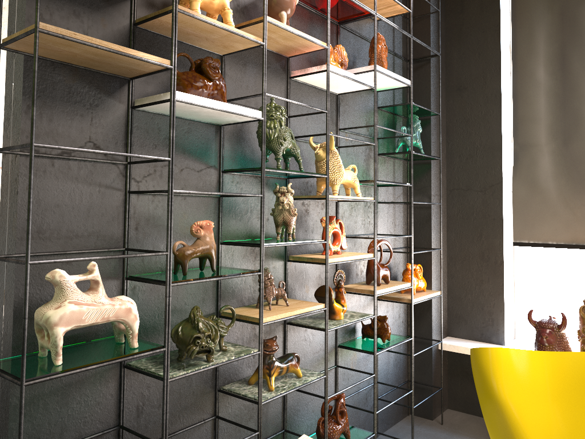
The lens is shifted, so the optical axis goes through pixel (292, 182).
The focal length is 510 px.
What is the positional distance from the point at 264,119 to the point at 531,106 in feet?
7.91

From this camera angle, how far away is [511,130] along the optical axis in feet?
13.2

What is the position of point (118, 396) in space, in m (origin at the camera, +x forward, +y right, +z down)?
(1.93, -0.67, 0.82)

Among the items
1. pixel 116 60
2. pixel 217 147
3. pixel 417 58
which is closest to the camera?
pixel 116 60

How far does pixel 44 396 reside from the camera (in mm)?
1716

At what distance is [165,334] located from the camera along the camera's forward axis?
5.86 ft

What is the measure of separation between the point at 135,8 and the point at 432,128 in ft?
8.37

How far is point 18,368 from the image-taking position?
152 centimetres

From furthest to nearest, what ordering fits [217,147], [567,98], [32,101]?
[567,98] > [217,147] > [32,101]

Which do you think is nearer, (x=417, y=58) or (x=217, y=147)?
(x=217, y=147)

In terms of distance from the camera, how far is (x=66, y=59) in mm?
1762

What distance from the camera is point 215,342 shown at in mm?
1980

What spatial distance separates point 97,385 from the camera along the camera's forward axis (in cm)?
187

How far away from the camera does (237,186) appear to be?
97.4 inches

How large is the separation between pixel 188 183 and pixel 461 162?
254 centimetres

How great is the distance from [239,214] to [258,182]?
0.71 ft

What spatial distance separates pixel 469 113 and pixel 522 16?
31.4 inches

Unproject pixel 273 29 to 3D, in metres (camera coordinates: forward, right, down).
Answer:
(2.38, -0.09, -0.72)

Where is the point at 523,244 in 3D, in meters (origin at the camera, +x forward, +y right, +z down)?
(3.70, 1.69, 0.45)

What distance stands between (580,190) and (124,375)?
3121 millimetres

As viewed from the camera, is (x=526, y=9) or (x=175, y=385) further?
(x=526, y=9)

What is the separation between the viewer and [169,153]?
1.82m
